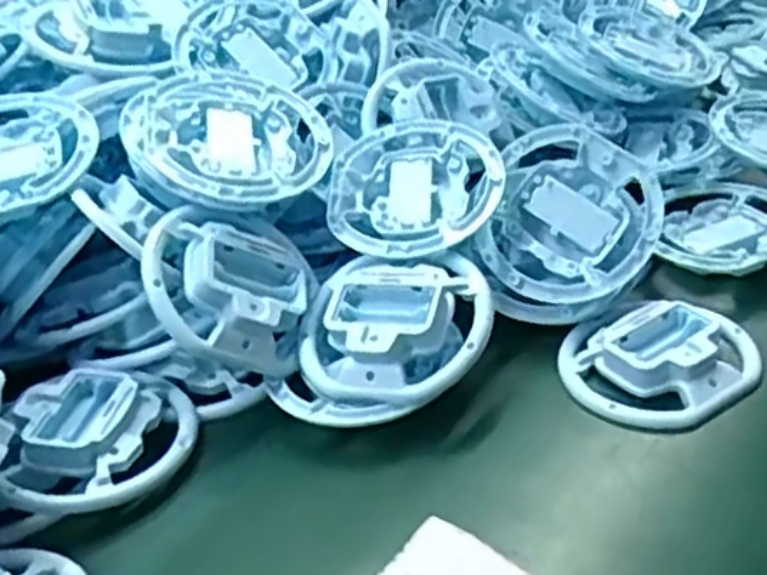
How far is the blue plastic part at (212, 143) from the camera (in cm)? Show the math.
Endpoints: (120, 143), (334, 143)
True size ≈ 12.0 cm
Size in pixels = 334 − 120 = 214 px
Focal length ≈ 910 px
Depth = focal length × true size ÷ size in pixels = 910 × 12.0 ÷ 214 = 51.0 cm
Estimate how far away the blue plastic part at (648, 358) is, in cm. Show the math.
Endpoints: (557, 365), (762, 365)
True size ≈ 10.8 cm
Size in pixels = 762 − 557 = 205 px
Depth = focal length × true size ÷ size in pixels = 910 × 10.8 ÷ 205 = 47.9 cm
